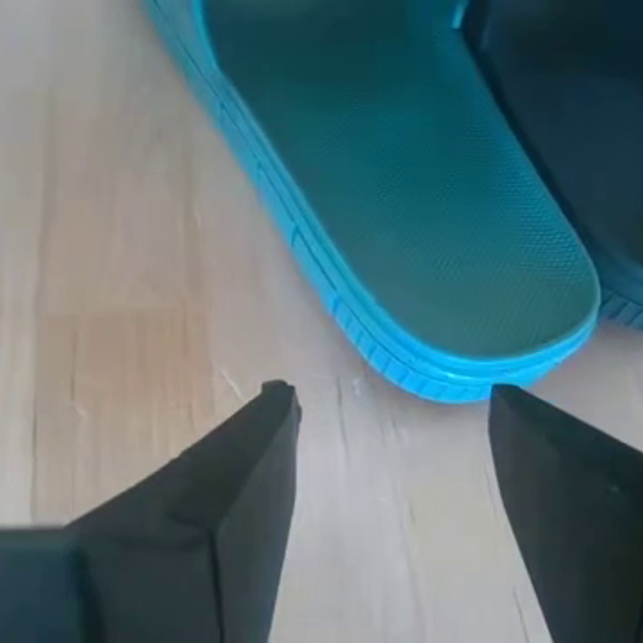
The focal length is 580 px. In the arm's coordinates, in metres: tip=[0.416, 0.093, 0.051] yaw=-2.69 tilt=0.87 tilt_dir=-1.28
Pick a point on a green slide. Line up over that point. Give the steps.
Green slide: pixel (422, 197)
Spot straight below the gripper: (343, 495)
Gap right in the image ≈ 0.017 m
Gap up in the image ≈ 0.081 m
Image right, in the arm's axes = (cos(yaw), sin(yaw)) = (cos(-2.69), sin(-2.69)) = (-0.900, -0.436)
Image up, in the arm's axes = (-sin(yaw), cos(yaw)) = (0.436, -0.900)
Move = gap right × image right + gap up × image up = 0.017 × (-0.900, -0.436) + 0.081 × (0.436, -0.900) = (0.020, -0.080) m
Target = tip + move = (0.416, 0.093) + (0.020, -0.080) = (0.436, 0.013) m
Length of the move = √(0.020² + (-0.080)²) = 0.082 m
Lined up already (within 0.02 m)? 0.082 ≥ 0.02, so no
